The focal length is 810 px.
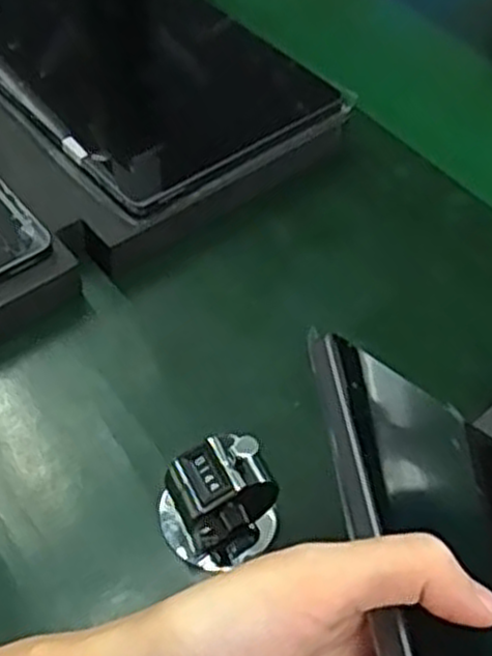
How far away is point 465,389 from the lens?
0.457 meters

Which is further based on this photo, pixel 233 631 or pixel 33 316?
pixel 33 316

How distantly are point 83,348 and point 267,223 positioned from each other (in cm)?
14.3

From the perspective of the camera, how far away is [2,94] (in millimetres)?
531

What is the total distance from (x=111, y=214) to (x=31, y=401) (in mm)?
116

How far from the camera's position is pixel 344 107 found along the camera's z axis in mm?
536

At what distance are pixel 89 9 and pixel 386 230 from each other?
0.275 m

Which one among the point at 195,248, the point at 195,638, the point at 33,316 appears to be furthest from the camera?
the point at 195,248

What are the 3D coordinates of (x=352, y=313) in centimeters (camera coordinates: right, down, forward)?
(6.1, -0.8, 47.3)

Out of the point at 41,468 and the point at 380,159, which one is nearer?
the point at 41,468

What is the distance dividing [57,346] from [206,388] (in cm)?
8.8

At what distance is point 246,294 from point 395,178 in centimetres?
13.1

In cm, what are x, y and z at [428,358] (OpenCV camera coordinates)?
(10.1, 1.7, 46.3)

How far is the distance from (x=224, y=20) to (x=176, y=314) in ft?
0.784

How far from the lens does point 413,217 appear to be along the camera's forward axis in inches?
20.19

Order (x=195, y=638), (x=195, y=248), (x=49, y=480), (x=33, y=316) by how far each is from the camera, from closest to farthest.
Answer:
(x=195, y=638) < (x=49, y=480) < (x=33, y=316) < (x=195, y=248)

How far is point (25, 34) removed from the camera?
0.556m

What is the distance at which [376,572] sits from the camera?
0.204 metres

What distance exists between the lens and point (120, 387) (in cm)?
42.6

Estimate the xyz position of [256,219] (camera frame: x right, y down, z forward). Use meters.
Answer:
(0.006, -0.067, 0.508)

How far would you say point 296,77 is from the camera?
542 mm

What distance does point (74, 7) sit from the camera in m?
0.591

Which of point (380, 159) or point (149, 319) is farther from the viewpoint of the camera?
point (380, 159)
